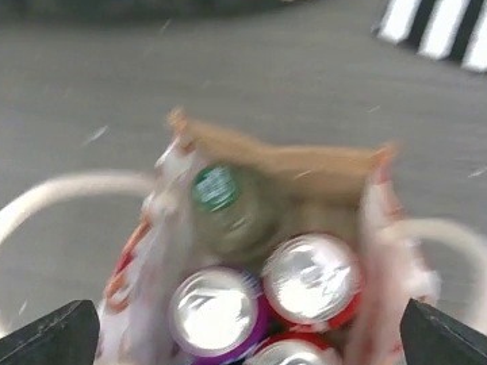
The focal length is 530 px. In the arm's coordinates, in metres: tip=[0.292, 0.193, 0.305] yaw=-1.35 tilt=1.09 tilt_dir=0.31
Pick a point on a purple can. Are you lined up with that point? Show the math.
Purple can: pixel (218, 308)
Where the gripper would land if lowered vertically: (303, 340)
Offset right in the picture ≈ -0.053 m
Offset up in the picture ≈ 0.020 m
Picture right, in the arm's axes = (cos(yaw), sin(yaw)) = (cos(-1.35), sin(-1.35)) = (0.219, -0.976)
Picture up, in the arm's axes = (-sin(yaw), cos(yaw)) = (0.976, 0.219)
Move = offset right × picture right + offset up × picture up = -0.053 × (0.219, -0.976) + 0.020 × (0.976, 0.219) = (0.008, 0.056) m
New position = tip + move = (0.292, 0.193) + (0.008, 0.056) = (0.300, 0.249) m
Length of the move = √(0.008² + 0.056²) = 0.057 m
Lined up (within 0.02 m)? 0.057 ≥ 0.02, so no
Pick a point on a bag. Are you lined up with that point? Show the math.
Bag: pixel (338, 187)
Where the gripper would land if lowered vertically: (303, 340)
Offset right in the picture ≈ 0.025 m
Offset up in the picture ≈ 0.101 m
Picture right, in the arm's axes = (cos(yaw), sin(yaw)) = (cos(-1.35), sin(-1.35)) = (0.219, -0.976)
Picture up, in the arm's axes = (-sin(yaw), cos(yaw)) = (0.976, 0.219)
Move = offset right × picture right + offset up × picture up = 0.025 × (0.219, -0.976) + 0.101 × (0.976, 0.219) = (0.104, -0.002) m
New position = tip + move = (0.292, 0.193) + (0.104, -0.002) = (0.396, 0.191) m
Length of the move = √(0.104² + (-0.002)²) = 0.104 m
Lined up (within 0.02 m)? 0.104 ≥ 0.02, so no
